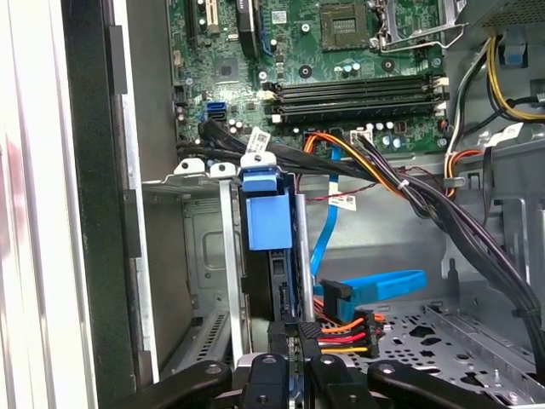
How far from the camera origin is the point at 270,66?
0.998 ft

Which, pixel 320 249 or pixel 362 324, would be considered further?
pixel 320 249

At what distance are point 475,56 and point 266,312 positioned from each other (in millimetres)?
300

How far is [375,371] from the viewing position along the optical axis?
0.100 meters

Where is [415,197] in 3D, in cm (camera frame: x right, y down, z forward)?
(10.6, -0.8, 24.6)

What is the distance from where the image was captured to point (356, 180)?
271mm

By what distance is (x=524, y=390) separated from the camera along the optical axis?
18.2 cm

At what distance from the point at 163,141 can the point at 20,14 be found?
0.231 metres

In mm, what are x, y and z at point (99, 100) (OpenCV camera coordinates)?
(-76, -48, 150)

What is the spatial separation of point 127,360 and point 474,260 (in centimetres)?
19.8

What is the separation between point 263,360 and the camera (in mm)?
111

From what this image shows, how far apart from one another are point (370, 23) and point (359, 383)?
305mm

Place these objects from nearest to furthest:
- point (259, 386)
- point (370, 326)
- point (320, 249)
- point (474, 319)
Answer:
point (259, 386) < point (370, 326) < point (320, 249) < point (474, 319)

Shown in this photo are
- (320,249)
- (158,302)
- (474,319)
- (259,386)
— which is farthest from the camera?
(474,319)

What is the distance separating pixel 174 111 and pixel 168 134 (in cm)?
4.1

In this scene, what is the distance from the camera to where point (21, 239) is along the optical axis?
0.329 metres

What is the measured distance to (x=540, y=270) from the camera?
0.573 ft

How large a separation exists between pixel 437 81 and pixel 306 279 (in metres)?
0.222

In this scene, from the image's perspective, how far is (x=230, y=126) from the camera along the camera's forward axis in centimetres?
30.0

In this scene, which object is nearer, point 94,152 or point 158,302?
point 94,152

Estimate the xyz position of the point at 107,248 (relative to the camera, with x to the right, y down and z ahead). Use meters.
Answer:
(-0.073, 0.018, 0.151)

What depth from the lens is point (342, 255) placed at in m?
0.324
